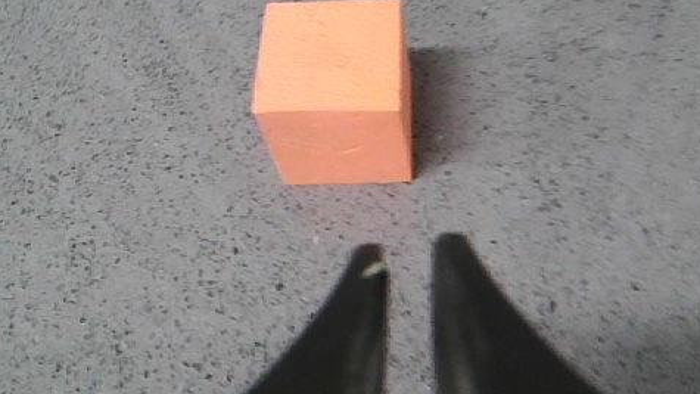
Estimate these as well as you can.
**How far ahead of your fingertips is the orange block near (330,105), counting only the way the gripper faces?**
Around 171 mm to go.

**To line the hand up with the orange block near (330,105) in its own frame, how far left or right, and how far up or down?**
It's 34 mm to the left and 34 mm down.

